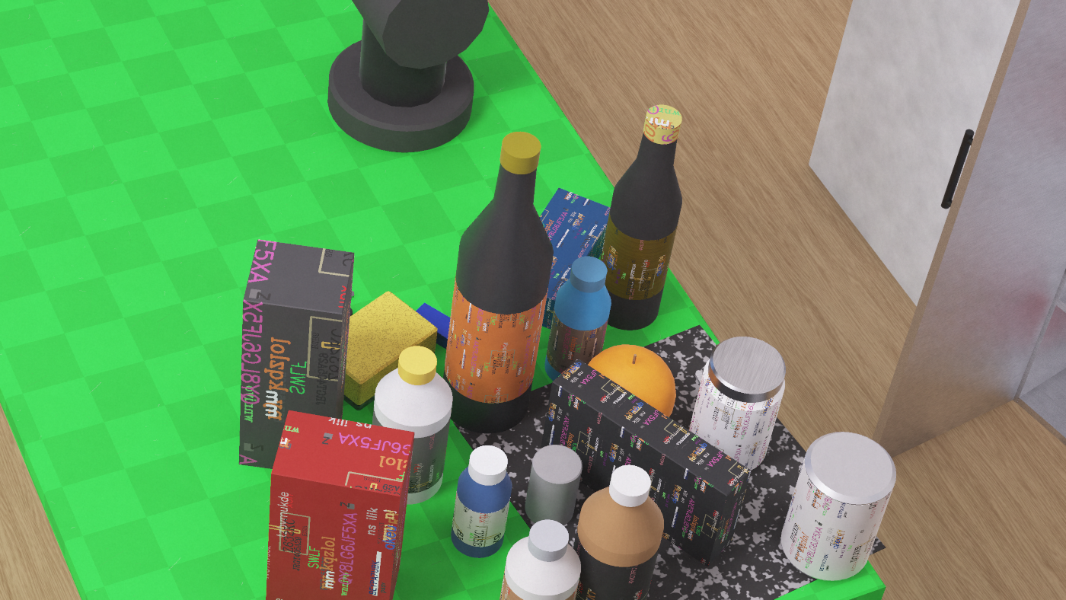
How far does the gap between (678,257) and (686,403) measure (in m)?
1.400

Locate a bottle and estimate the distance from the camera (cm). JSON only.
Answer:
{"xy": [419, 413], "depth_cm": 182.4}

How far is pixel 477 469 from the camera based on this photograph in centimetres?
180.6

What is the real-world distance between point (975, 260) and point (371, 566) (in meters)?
1.364

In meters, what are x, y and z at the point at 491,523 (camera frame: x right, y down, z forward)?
(-0.033, 0.178, 1.839)

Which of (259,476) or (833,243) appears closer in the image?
(259,476)

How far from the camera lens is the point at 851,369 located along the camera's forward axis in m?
3.281

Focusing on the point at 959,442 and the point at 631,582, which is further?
the point at 959,442

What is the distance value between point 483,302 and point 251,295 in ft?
0.633

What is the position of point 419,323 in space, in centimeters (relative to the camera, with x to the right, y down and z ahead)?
(-9.7, 2.0, 198.8)

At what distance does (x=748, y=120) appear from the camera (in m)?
3.621

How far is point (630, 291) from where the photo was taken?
6.638 ft

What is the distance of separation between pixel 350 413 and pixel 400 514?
23.8 cm

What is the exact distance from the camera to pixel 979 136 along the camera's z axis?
2713 millimetres

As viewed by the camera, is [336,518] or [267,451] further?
[267,451]

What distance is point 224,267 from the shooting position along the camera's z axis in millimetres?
2059

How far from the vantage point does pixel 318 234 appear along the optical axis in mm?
2099

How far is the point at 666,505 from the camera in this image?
187.6cm
